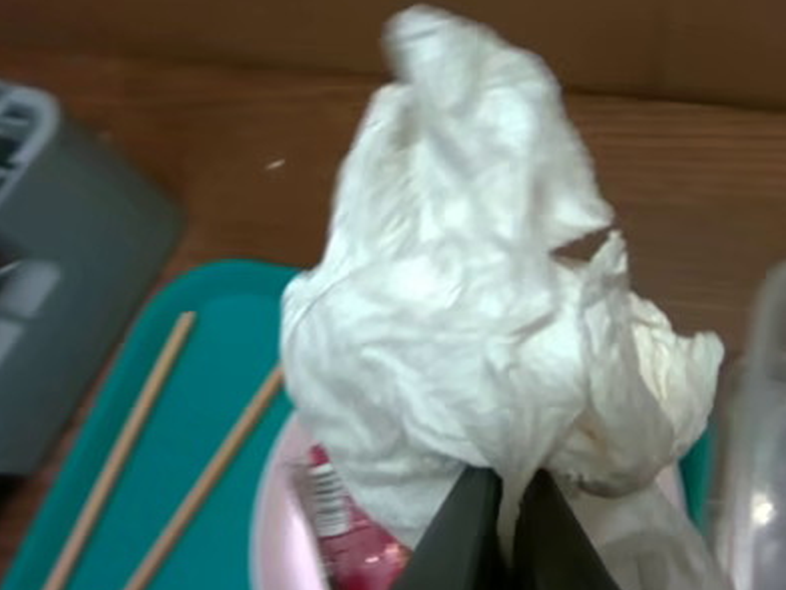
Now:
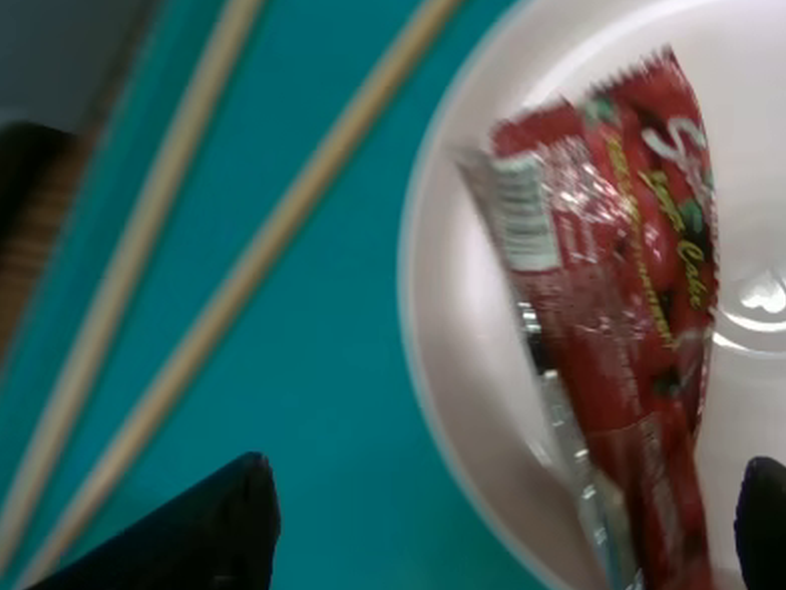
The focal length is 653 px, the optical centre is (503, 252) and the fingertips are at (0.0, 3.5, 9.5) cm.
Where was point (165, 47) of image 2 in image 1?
[102, 406]
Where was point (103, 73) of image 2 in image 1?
[56, 430]
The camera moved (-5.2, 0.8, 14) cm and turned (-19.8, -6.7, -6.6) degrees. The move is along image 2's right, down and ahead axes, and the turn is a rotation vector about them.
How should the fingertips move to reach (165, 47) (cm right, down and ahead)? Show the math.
Same point in image 1: (102, 406)
Lens distortion: small
With the camera's turn undone = (102, 406) rotated by (19.8, 6.7, 6.6) degrees = (202, 136)
Disparity in y = 136 - 47 = 89 px
Pixels from centre = 136 - 252 = -116 px
Depth = (focal length * move down - pixels from centre * move ahead) / disparity = (653 * 0.8 - (-116) * 14) / 89 = (522.4 - (-1624)) / 89 = 2146.4 / 89 = 24.1 cm
Right of the camera ≈ -12.7 cm
Down from the camera ≈ -7.6 cm
Offset = (right, down, depth) - fingertips = (-12.7, -7.6, 24.1) - (0.0, 3.5, 9.5) = (-12.7, -11.1, 14.6) cm
Is that point where the fingertips would close? no
